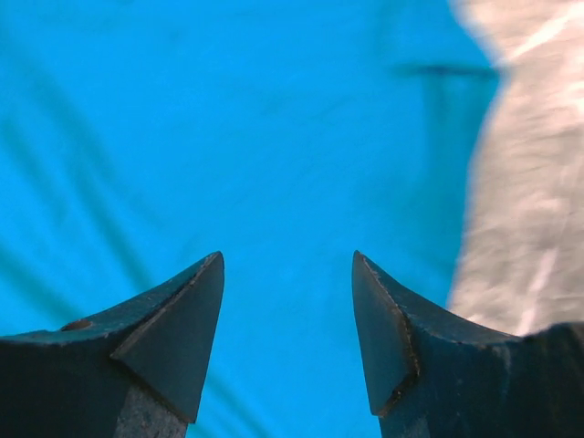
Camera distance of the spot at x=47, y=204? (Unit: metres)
The spot at x=47, y=204 sits about 0.293m away.

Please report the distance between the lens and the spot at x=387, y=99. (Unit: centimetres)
It's about 23.6cm away.

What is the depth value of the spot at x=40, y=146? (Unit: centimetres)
28.5cm or so.

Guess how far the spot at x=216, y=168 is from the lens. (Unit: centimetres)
Estimated at 26.5cm.

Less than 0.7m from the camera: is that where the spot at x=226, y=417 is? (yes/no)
Yes.

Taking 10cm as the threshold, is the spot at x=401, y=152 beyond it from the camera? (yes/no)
Yes.

